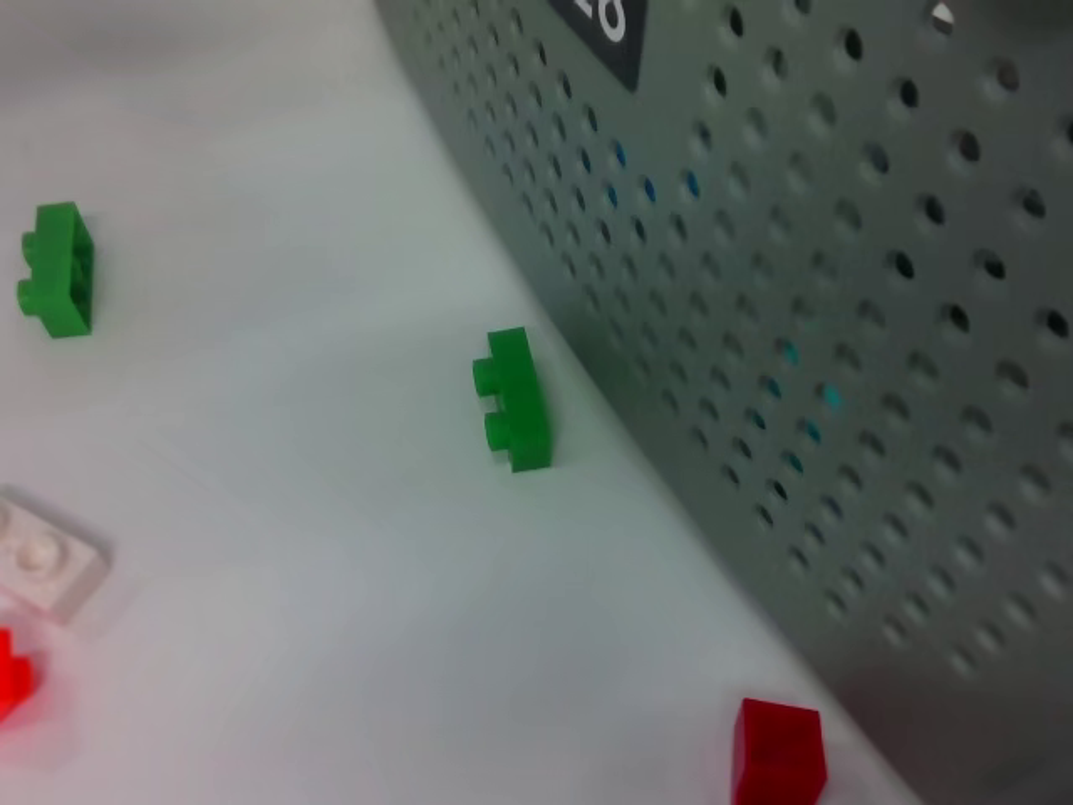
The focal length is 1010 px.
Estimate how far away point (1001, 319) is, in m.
0.117
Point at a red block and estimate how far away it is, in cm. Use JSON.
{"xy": [780, 757], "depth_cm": 19.6}
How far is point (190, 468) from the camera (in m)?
0.234
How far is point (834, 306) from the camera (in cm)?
14.3
